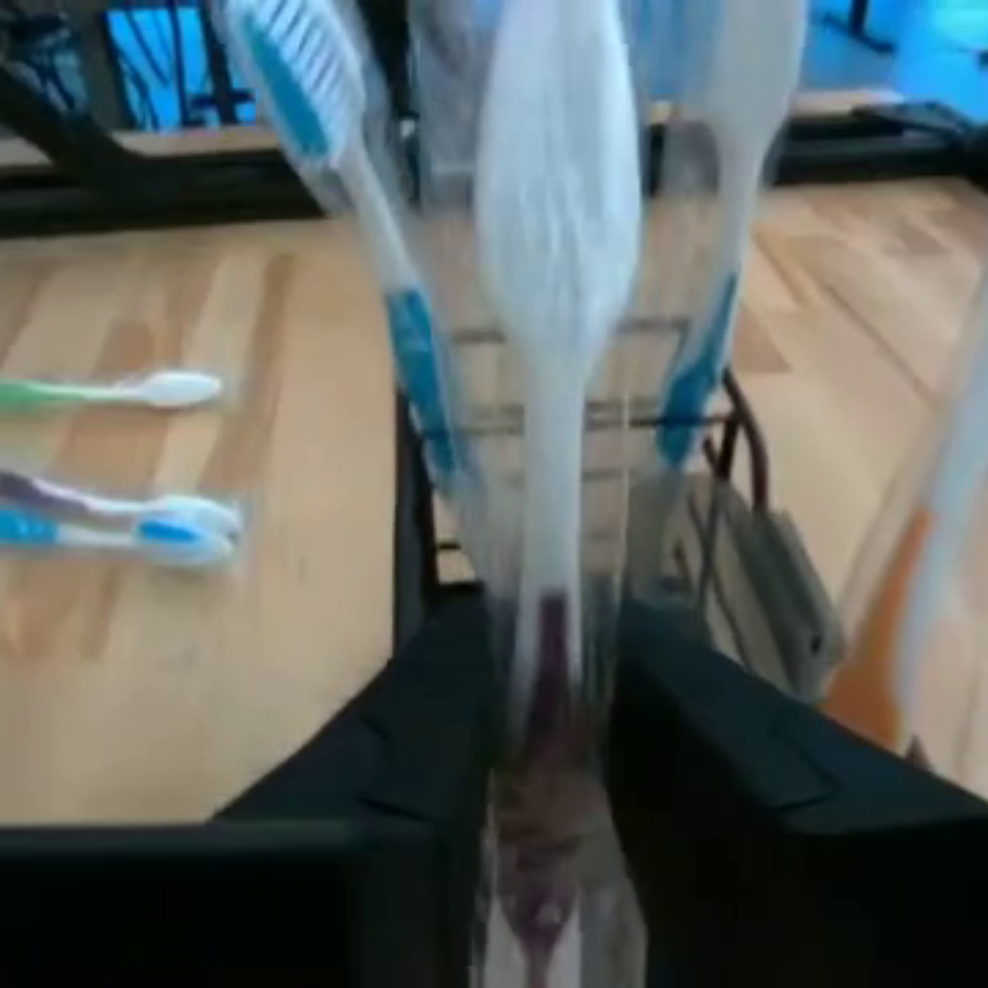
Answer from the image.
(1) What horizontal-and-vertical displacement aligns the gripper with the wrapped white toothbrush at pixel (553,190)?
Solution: 0.2cm left, then 5.2cm up
